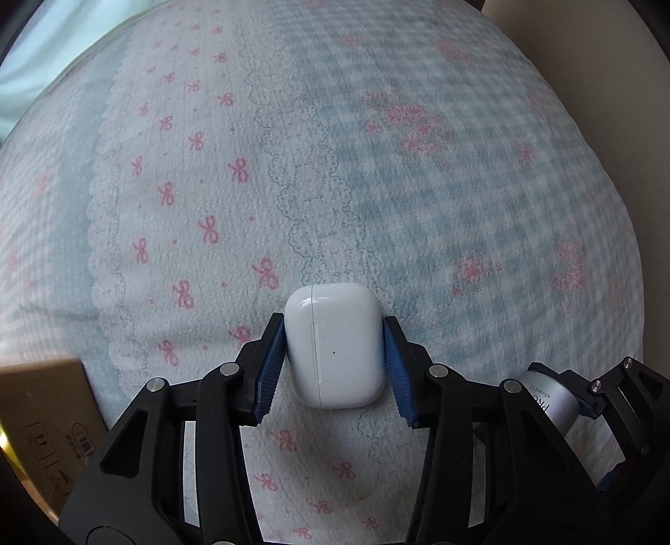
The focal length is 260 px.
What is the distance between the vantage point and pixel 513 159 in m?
0.143

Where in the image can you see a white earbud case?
[335, 344]

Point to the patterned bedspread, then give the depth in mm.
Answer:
(377, 168), 137 mm

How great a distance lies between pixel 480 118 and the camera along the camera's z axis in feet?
0.484

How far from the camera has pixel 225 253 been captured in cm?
12.5

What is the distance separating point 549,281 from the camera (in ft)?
0.423

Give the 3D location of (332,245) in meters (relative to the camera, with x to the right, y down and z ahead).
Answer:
(-0.001, -0.006, 0.129)

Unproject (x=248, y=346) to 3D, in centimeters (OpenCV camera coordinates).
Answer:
(-3.3, 3.5, 9.1)

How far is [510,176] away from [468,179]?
0.129 feet

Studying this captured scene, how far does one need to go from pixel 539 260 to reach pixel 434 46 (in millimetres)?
202

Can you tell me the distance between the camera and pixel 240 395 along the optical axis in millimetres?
67

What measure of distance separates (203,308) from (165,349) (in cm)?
3.7

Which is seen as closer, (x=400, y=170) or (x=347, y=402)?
(x=347, y=402)

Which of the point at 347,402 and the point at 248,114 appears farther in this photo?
the point at 248,114

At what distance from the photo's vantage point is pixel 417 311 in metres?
0.125

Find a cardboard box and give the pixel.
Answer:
(42, 411)

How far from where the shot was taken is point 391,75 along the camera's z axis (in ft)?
0.496

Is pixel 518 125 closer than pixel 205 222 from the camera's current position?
No

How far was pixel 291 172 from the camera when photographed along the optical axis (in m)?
0.135

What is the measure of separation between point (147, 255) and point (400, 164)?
6.17 inches
